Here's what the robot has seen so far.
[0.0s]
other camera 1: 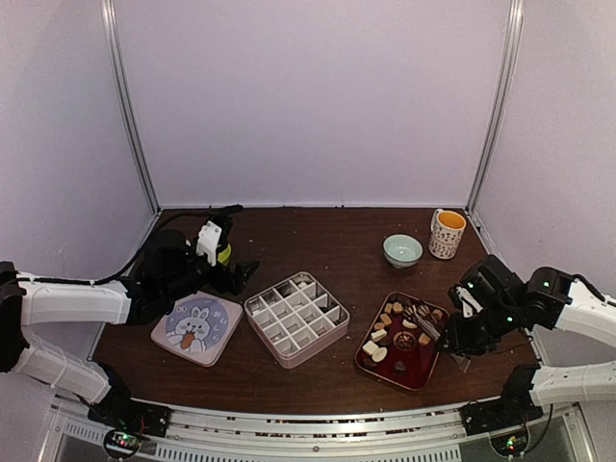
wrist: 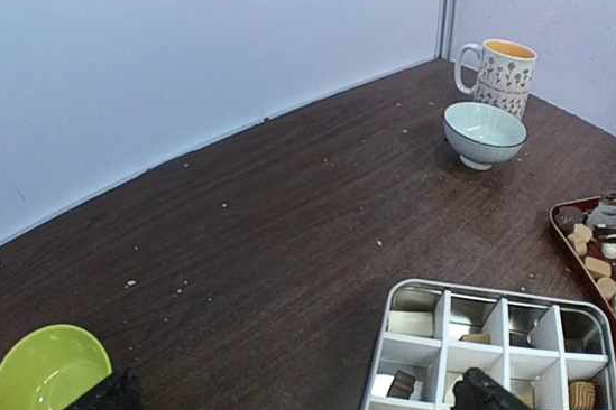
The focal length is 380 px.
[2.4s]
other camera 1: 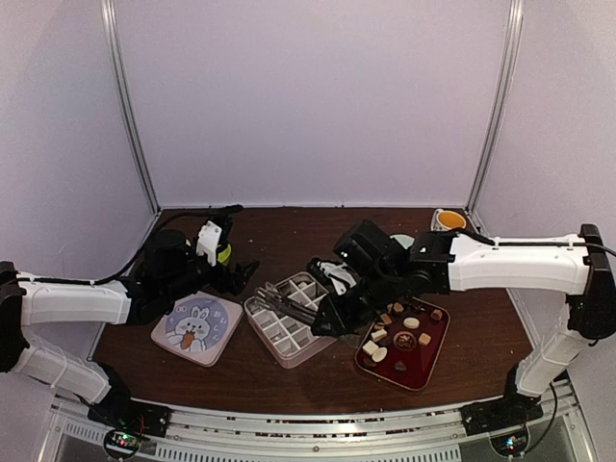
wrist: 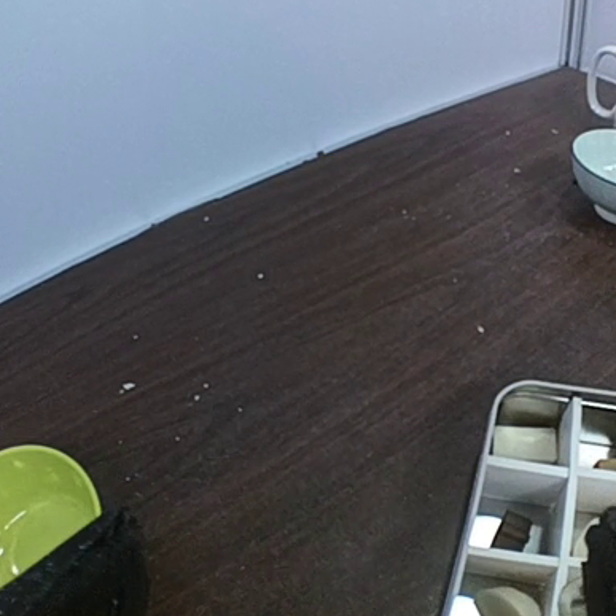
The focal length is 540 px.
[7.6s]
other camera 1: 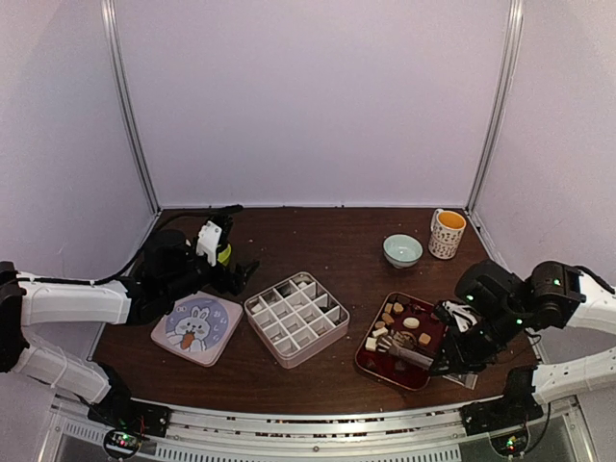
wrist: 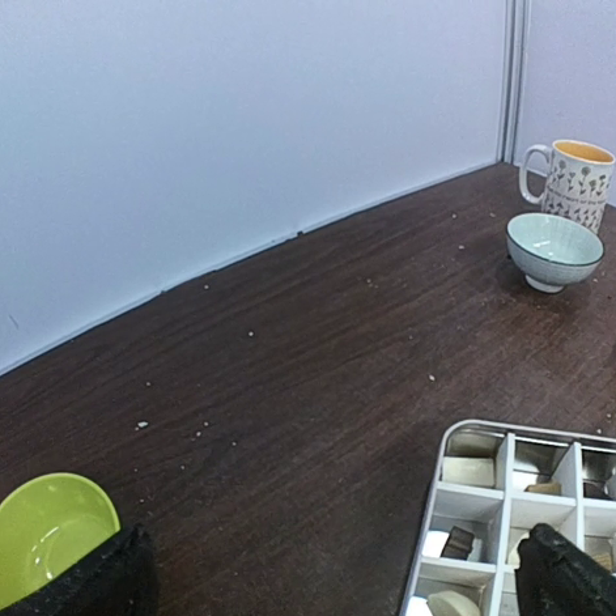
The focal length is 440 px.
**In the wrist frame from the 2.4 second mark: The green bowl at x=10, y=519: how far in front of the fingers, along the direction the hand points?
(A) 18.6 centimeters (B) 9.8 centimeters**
B

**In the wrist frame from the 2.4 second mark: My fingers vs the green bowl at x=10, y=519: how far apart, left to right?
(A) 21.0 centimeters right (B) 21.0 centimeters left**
B

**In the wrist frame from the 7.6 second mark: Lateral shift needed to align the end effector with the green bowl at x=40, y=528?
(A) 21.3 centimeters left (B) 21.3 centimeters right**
A

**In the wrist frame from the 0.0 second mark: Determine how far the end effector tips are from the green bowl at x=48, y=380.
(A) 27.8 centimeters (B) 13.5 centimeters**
A

